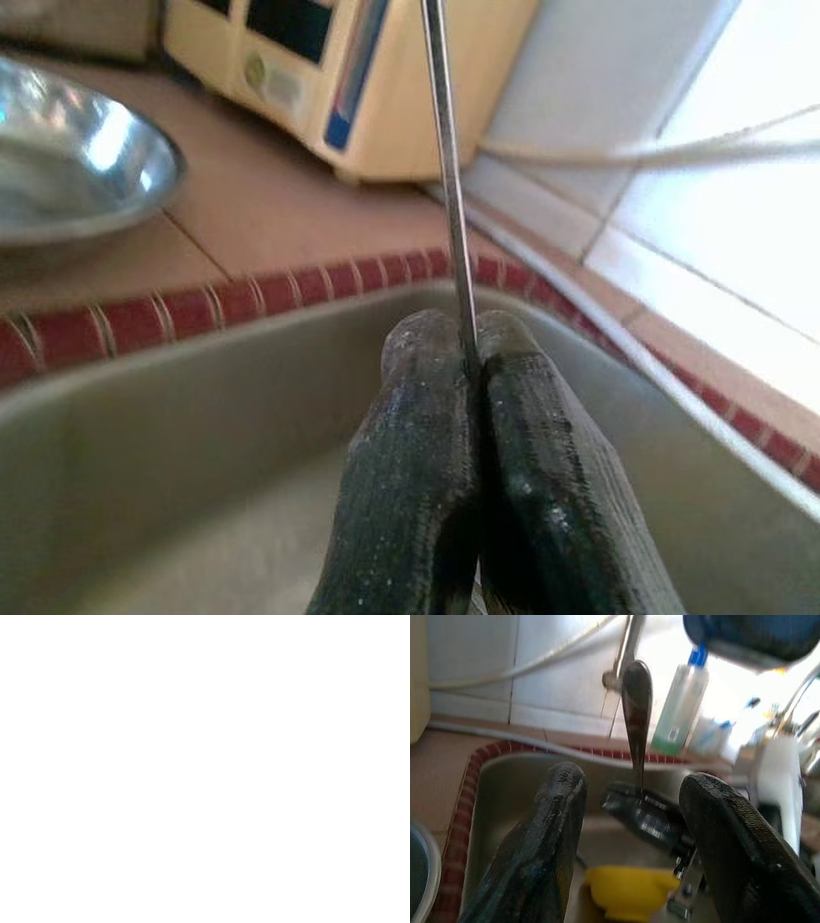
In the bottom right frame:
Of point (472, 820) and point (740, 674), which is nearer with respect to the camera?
point (472, 820)

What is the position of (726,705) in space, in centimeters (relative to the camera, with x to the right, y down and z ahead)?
(25.3, -14.3, 58.0)

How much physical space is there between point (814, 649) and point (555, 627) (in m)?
0.478

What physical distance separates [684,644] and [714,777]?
48.2cm

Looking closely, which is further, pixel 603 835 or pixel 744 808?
pixel 603 835

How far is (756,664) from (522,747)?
48.2cm

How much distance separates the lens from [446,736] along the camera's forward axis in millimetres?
341

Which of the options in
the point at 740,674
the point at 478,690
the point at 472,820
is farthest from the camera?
the point at 740,674

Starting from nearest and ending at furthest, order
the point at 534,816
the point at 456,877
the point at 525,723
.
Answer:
the point at 534,816, the point at 456,877, the point at 525,723

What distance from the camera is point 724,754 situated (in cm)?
60.7

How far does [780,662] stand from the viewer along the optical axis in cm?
49.9

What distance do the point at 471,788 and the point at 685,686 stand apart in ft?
1.268

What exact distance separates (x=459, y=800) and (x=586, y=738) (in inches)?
10.85

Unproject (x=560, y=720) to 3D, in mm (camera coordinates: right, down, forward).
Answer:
(-101, -87, 471)

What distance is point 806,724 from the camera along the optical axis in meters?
0.608

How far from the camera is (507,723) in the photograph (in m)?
0.437

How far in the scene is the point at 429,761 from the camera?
282 millimetres

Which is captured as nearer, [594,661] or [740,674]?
[594,661]

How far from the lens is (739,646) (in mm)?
474

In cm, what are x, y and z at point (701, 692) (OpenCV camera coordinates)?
(16.4, -14.6, 48.6)

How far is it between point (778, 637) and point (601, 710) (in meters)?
0.352

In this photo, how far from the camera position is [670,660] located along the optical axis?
49.9cm

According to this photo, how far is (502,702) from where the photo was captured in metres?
0.420
